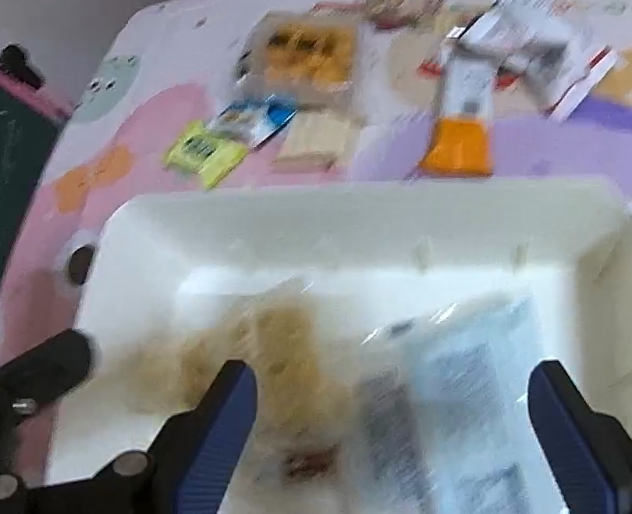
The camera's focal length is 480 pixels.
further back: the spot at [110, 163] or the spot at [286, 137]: the spot at [110, 163]
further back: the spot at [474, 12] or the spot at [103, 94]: the spot at [103, 94]
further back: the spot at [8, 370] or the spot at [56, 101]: the spot at [56, 101]
